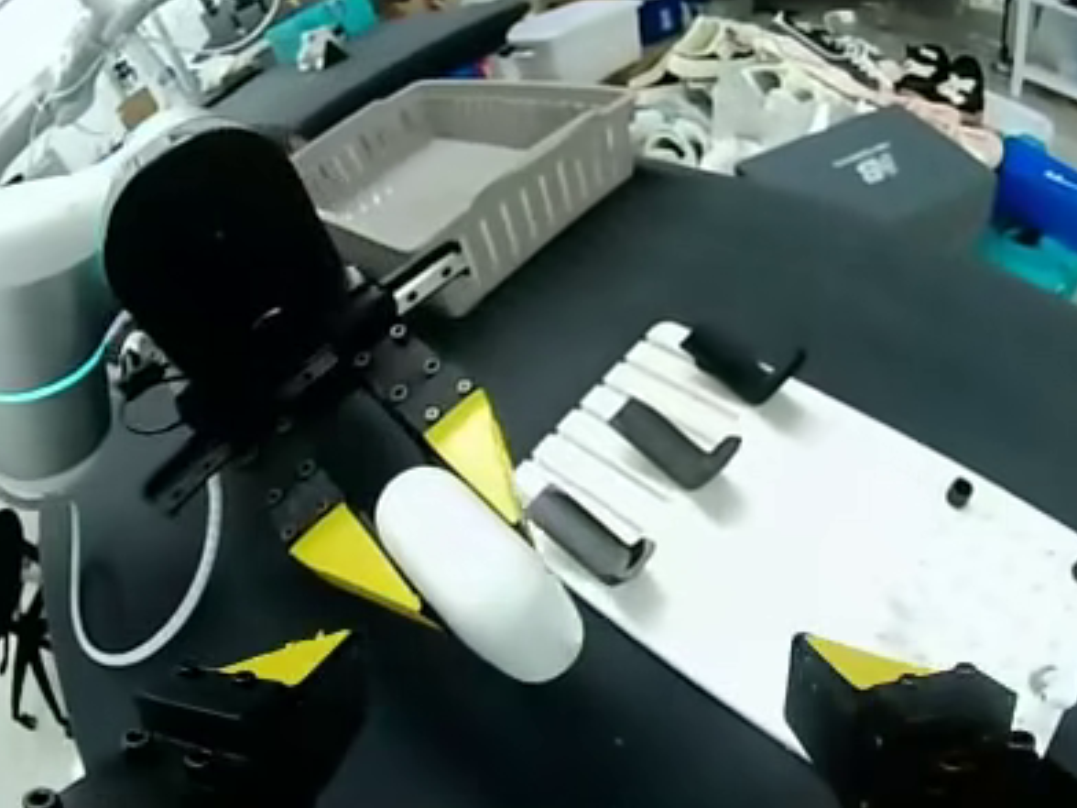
distance camera to the earbud case - 11.0cm
the earbud case breadth - 2.3cm
the earbud case len - 5.6cm
